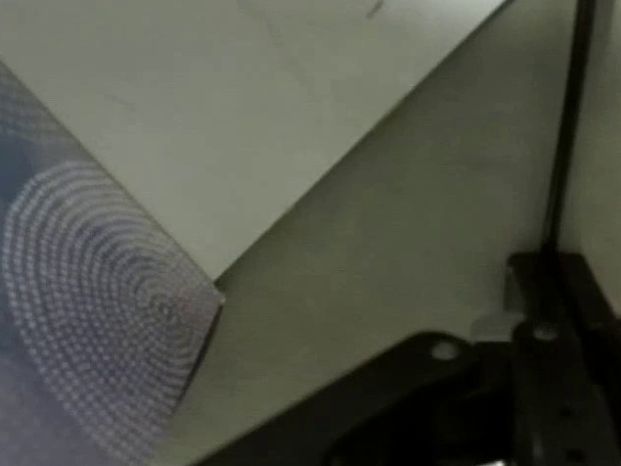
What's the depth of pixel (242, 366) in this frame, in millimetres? It's roughly 204 mm from the lens.
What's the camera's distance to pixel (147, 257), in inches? It's about 6.7 in away.
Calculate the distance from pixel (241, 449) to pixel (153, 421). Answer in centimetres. About 5.7 cm apart.
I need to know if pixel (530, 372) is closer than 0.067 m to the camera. no
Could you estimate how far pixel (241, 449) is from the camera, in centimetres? Roughly 9.7 cm from the viewpoint.
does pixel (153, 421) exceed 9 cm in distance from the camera yes
